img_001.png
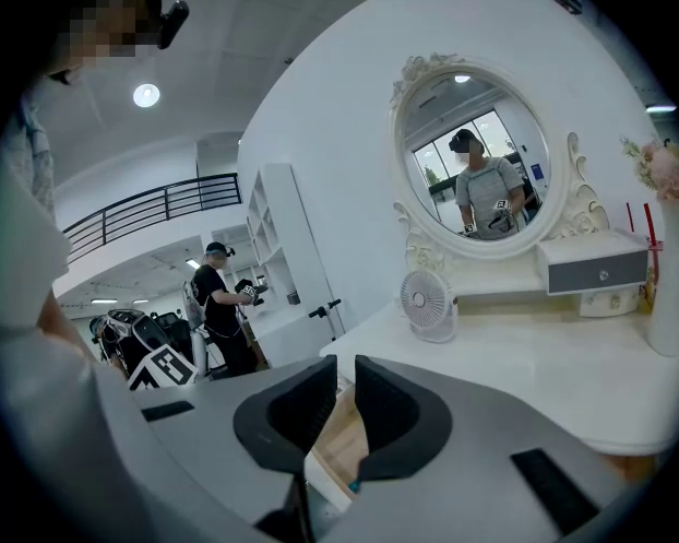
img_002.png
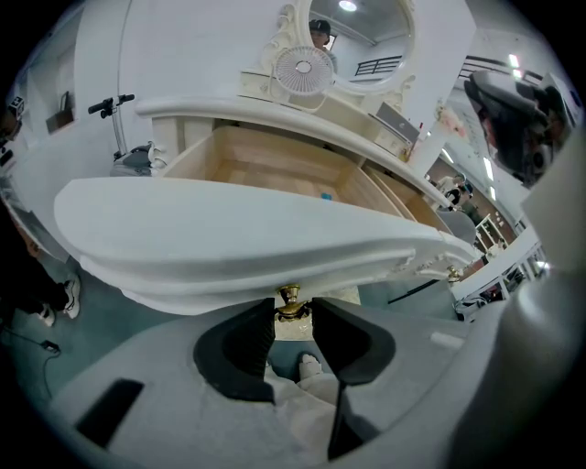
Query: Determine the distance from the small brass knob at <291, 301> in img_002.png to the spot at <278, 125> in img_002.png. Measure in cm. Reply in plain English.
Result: The distance is about 24.2 cm.
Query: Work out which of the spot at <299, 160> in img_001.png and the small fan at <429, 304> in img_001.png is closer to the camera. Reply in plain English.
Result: It's the small fan at <429, 304> in img_001.png.
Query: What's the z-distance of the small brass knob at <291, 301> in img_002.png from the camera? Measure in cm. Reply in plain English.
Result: That's 9.6 cm.
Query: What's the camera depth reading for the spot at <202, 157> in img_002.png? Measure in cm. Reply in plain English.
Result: It's roughly 17.6 cm from the lens.
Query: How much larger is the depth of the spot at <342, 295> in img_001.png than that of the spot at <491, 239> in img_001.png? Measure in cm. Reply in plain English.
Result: It's 75.2 cm farther away.
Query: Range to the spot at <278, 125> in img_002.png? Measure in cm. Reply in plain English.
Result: Approximately 18.9 cm.
